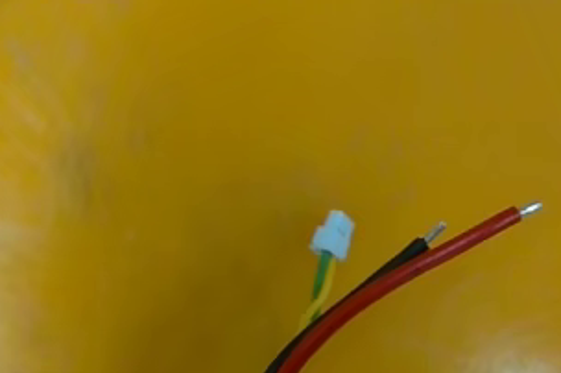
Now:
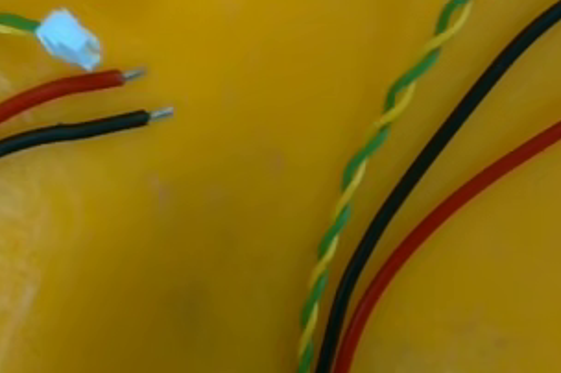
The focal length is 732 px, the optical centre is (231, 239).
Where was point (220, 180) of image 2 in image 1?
[76, 29]
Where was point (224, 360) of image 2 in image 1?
[129, 219]
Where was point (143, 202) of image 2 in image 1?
[7, 68]
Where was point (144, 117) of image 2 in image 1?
out of view
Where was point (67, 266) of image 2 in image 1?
out of view
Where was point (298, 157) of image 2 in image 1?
out of view
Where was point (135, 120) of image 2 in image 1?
out of view
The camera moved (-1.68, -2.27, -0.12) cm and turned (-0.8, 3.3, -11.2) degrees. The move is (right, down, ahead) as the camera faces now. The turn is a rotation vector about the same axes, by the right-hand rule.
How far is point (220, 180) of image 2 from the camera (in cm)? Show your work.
Match in image 1: (76, 29)
Lens distortion: small
Without the rotation = (76, 29) rotated by (0.8, -3.3, 11.2) degrees = (77, -15)
Shift in y = -15 - 180 = -195 px
Pixels from centre = -15 - 239 = -254 px
Depth = (focal length × move down - pixels from centre × move ahead) / shift = (732 × (-2.27) - (-254) × (-0.12)) / (-195) = (-1661.64 - 30.48) / (-195) = -1692.12 / (-195) = 8.7 cm
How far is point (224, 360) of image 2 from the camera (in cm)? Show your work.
Match in image 1: (129, 219)
Lens distortion: small
Without the rotation = (129, 219) rotated by (0.8, -3.3, 11.2) degrees = (93, 185)
Shift in y = 185 - 360 = -175 px
Pixels from centre = 185 - 239 = -54 px
Depth = (focal length × move down - pixels from centre × move ahead) / shift = (732 × (-2.27) - (-54) × (-0.12)) / (-175) = (-1661.64 - 6.48) / (-175) = -1668.12 / (-175) = 9.5 cm
